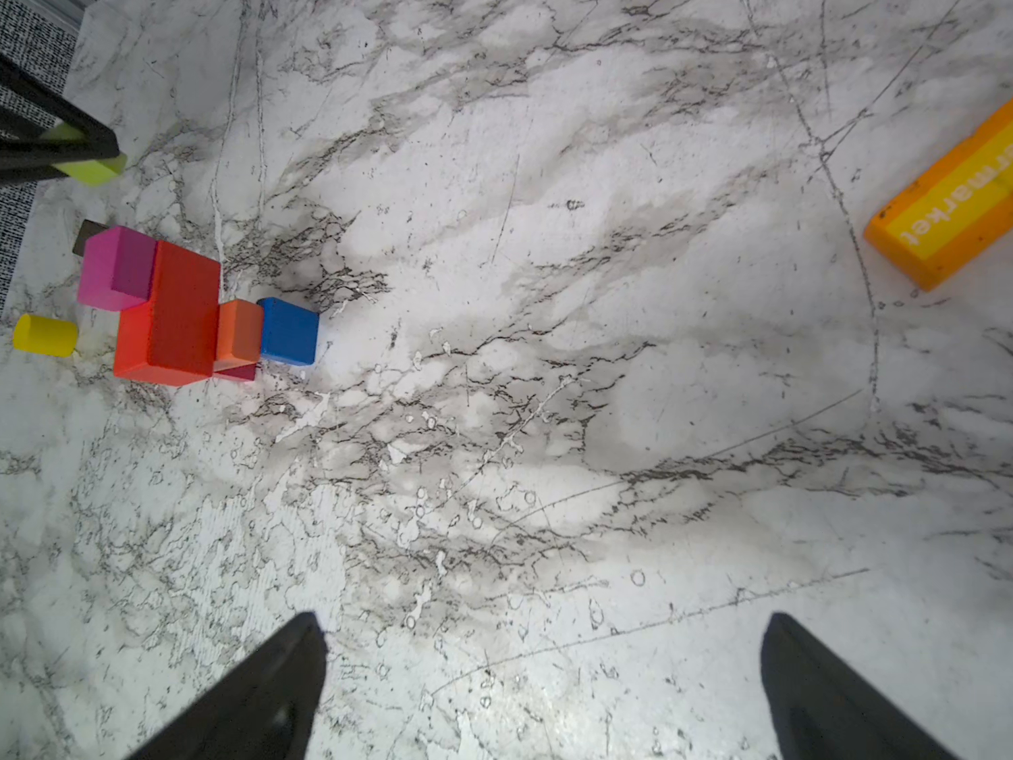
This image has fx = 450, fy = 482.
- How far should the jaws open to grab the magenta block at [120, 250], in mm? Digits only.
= 31
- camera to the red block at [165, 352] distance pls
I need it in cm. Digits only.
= 21.4
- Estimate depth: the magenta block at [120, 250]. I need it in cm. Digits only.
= 20.4
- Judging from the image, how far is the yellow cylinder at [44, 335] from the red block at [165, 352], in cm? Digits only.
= 29.8
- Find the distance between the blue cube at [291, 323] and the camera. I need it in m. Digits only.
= 0.257
